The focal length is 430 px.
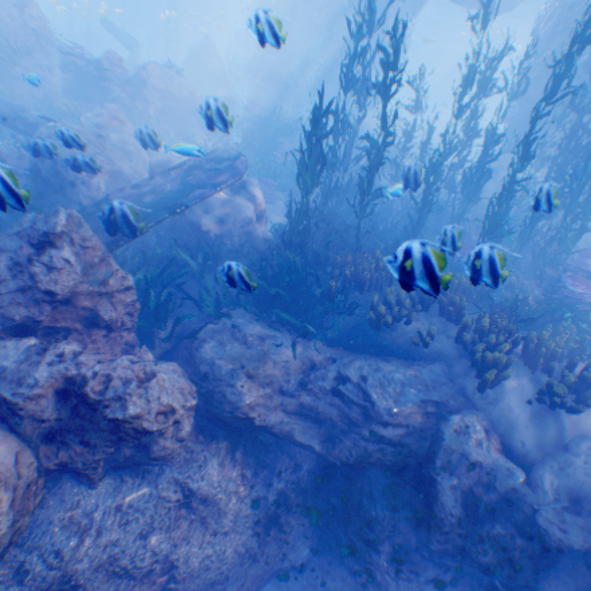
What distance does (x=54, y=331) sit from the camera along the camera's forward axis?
6.39m

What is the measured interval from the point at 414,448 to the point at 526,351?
2.91m

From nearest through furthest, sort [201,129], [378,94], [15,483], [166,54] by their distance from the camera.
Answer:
1. [15,483]
2. [378,94]
3. [201,129]
4. [166,54]

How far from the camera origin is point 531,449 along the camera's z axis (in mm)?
7004

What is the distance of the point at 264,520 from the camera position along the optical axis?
25.9ft

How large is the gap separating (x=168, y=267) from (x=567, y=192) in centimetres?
1014

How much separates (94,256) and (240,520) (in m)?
5.06

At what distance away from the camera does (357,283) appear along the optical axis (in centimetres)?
986

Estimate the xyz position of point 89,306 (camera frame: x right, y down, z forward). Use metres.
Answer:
(-2.88, 0.19, 6.48)

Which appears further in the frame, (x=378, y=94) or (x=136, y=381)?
(x=378, y=94)

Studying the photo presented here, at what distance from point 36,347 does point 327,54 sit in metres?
28.2

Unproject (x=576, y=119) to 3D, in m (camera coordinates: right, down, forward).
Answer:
(7.90, -4.88, 11.49)

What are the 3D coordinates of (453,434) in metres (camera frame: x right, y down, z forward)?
(2.73, 2.40, 6.95)

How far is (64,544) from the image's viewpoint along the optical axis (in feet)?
19.5

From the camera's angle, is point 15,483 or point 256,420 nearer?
point 15,483

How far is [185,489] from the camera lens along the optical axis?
6.99 m

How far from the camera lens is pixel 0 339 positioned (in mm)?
5772

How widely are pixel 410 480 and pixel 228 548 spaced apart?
355 cm

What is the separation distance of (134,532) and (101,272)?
386cm

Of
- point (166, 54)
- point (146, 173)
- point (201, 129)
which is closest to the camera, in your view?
point (146, 173)

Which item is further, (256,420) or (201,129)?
(201,129)

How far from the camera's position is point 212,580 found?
7.35m

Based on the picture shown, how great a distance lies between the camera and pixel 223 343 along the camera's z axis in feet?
26.3
